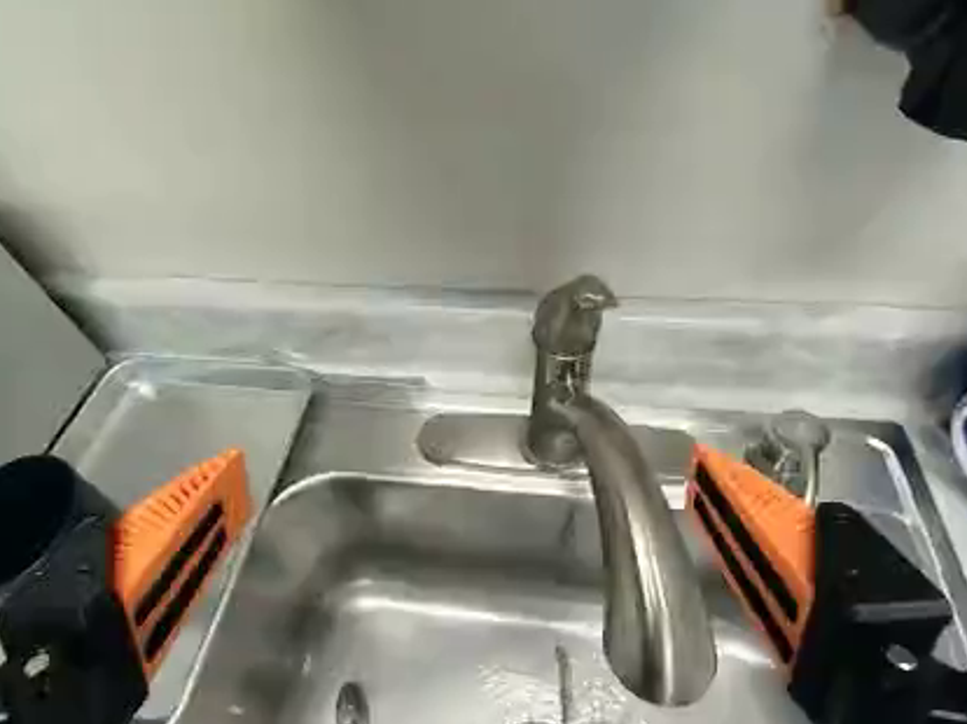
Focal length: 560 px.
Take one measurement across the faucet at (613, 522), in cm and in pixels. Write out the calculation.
Physical span ~ 24.0 cm
Endpoints: (545, 294), (669, 706)
Apparent span = sqrt((669 - 545)**2 + (706 - 294)**2) = 430 px
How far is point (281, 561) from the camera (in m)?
0.542
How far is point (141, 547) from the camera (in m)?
0.130
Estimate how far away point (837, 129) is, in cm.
37.5
